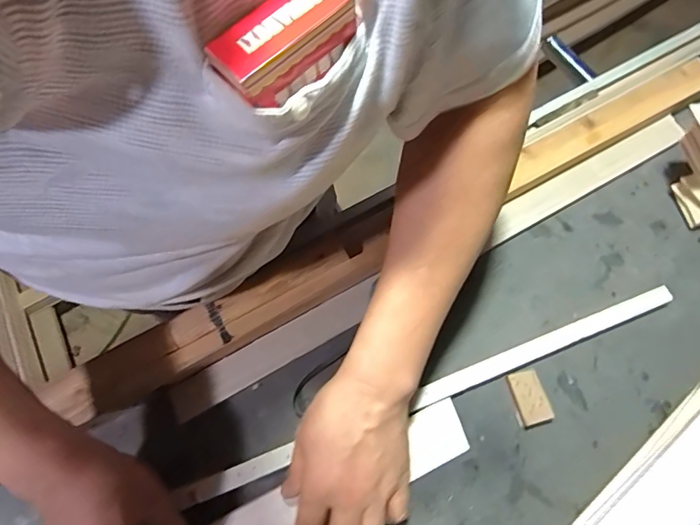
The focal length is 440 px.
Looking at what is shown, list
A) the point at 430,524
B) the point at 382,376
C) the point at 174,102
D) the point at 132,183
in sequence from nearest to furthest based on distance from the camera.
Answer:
the point at 174,102
the point at 132,183
the point at 382,376
the point at 430,524

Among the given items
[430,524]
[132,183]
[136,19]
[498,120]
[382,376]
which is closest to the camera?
[136,19]

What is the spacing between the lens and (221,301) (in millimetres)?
459

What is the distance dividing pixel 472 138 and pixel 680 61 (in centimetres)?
45.2

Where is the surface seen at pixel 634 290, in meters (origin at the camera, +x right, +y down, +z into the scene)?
(0.306, 0.030, 0.450)

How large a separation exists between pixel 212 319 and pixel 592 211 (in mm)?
441

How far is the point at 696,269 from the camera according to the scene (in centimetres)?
45.7

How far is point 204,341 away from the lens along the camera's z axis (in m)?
0.449

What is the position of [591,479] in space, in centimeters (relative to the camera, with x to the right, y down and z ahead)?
(22.5, 20.1, 39.3)

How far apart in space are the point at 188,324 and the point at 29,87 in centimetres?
32.1

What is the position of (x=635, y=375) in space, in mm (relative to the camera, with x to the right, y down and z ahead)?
(290, 115, 427)

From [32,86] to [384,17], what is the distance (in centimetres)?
13.0

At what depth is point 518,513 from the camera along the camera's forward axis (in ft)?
1.279

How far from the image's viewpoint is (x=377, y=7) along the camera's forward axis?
0.582 feet

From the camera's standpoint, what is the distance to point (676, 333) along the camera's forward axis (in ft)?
1.418

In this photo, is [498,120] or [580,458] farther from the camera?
[580,458]

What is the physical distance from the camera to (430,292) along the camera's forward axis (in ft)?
1.075

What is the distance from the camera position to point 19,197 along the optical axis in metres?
0.211

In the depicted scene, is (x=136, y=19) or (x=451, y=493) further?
(x=451, y=493)

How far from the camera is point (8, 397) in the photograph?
0.353m

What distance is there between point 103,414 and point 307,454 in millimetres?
224

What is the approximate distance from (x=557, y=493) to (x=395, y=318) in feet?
0.780

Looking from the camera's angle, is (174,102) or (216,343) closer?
(174,102)
